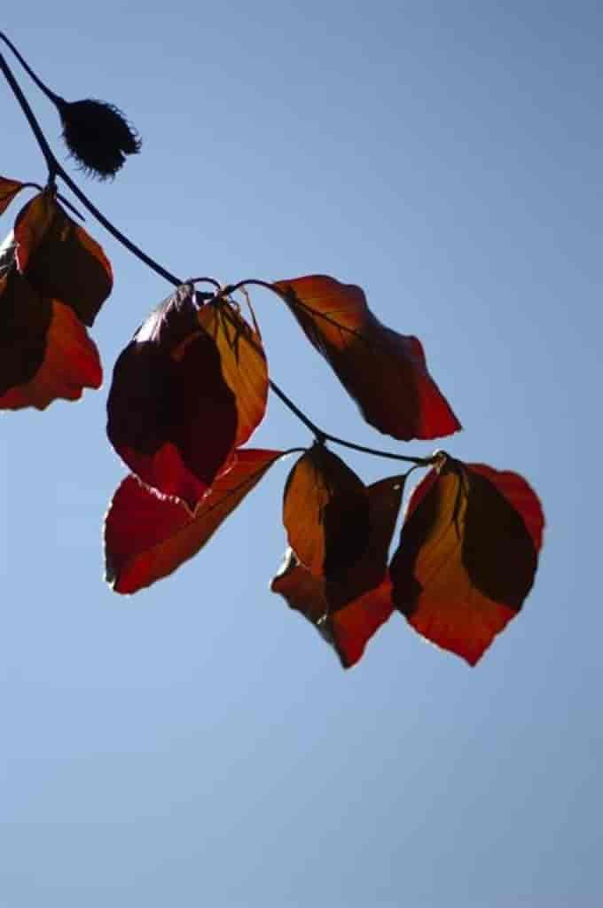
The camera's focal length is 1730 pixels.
From the look of it, the backlit leaf at (173, 403) is 570 millimeters from the camera.
Side to side, the width of the backlit leaf at (173, 403) is about 43 millimeters.
